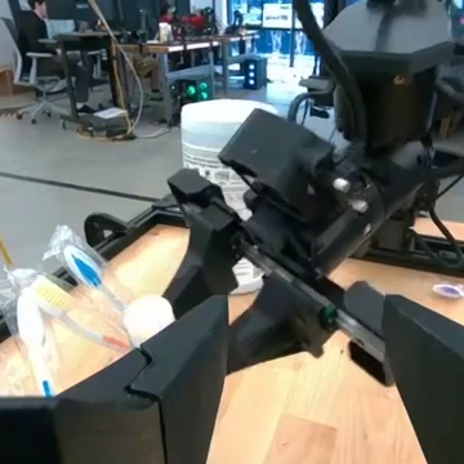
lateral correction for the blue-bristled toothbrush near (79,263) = left
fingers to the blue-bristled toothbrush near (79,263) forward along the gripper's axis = 0.147 m
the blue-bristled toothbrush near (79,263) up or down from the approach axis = down
